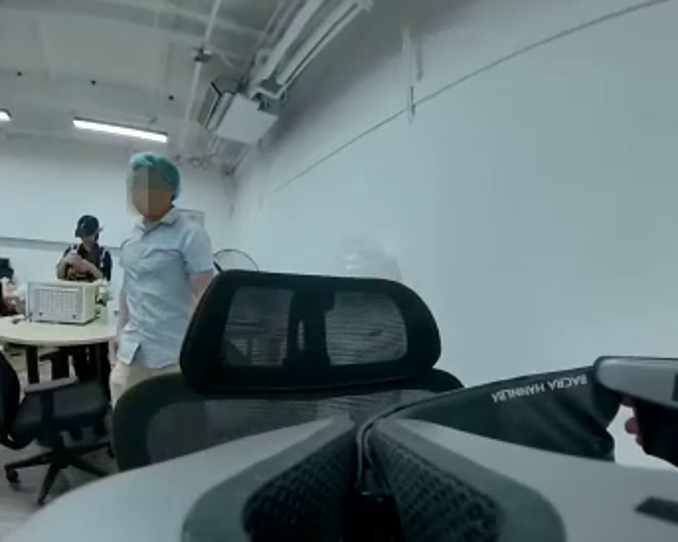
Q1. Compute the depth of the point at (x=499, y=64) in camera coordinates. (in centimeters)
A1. About 111.8 cm.

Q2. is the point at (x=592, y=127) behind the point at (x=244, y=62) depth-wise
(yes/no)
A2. No.

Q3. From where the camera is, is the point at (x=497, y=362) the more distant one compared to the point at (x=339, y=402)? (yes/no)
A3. Yes.

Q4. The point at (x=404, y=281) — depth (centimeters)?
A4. About 161.1 cm.

